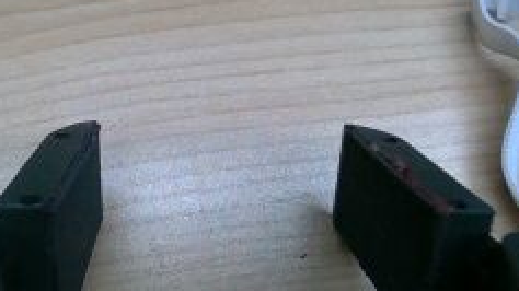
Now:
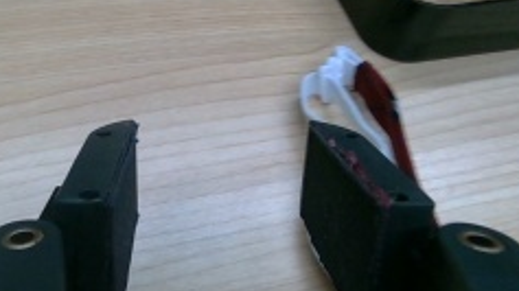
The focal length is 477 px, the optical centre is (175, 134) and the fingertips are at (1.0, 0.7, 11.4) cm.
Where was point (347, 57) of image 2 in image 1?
out of view
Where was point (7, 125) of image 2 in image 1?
[101, 24]
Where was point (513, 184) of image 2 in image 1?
out of view
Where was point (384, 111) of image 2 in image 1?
out of view
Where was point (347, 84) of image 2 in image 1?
out of view
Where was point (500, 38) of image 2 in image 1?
out of view
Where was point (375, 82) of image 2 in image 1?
out of view
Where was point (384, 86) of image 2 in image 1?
out of view
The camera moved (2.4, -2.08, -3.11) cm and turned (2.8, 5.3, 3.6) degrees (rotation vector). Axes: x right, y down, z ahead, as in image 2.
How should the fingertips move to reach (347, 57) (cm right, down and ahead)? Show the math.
Same point in image 1: out of view, so can't triangulate
Estimated depth ≈ 17.8 cm
Right of the camera = (x - centre x) × depth / focal length = (347 - 175) × 17.8 / 477 = 6.4 cm
Down from the camera = (y - centre y) × depth / focal length = (57 - 134) × 17.8 / 477 = -2.9 cm
From the fingertips = (right, down, depth) - fingertips = (6.4, -2.9, 17.8) - (1.0, 0.7, 11.4) = (5.4, -3.6, 6.4) cm
Between the fingers? no
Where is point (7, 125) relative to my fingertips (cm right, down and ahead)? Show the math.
Same point in image 1: (101, 24)
Lens distortion: small
With the camera's turn undone = (101, 24) rotated by (-2.8, -5.3, -3.6) degrees = (50, 53)
Parallax in y = 53 - 125 = -72 px
Pixels from centre = 53 - 134 = -81 px
Depth = (focal length × move down - pixels from centre × move ahead) / parallax = (477 × (-2.08) - (-81) × (-3.11)) / (-72) = (-992.16 - 251.91) / (-72) = -1244.07 / (-72) = 17.3 cm
Right of the camera = (x - centre x) × depth / focal length = (7 - 175) × 17.3 / 477 = -6.1 cm
Down from the camera = (y - centre y) × depth / focal length = (125 - 134) × 17.3 / 477 = -0.3 cm
From the fingertips = (right, down, depth) - fingertips = (-6.1, -0.3, 17.3) - (1.0, 0.7, 11.4) = (-7.1, -1.0, 5.9) cm
Between the fingers? no
